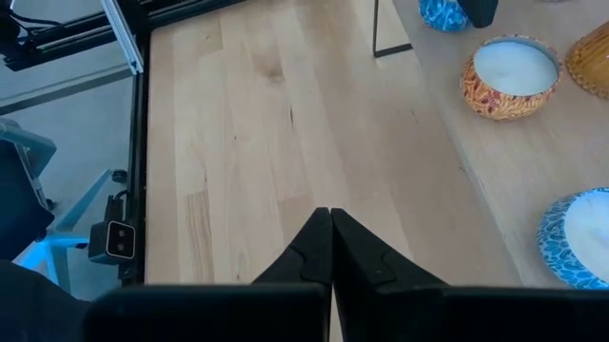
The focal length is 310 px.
What's the distance to the orange-patterned cream holder at <512, 71> from the camera position?
[A] 0.22 m
[B] 0.12 m
[C] 0.40 m
A
How wide do my fingers need to spread to hold the orange-patterned cream holder at <512, 71>?
[A] 0.11 m
[B] 0.06 m
[C] 0.03 m
B
From this vantage point, how far off is the blue-patterned holder at <561, 260>?
[A] 0.17 m
[B] 0.48 m
[C] 0.10 m
[D] 0.29 m
A
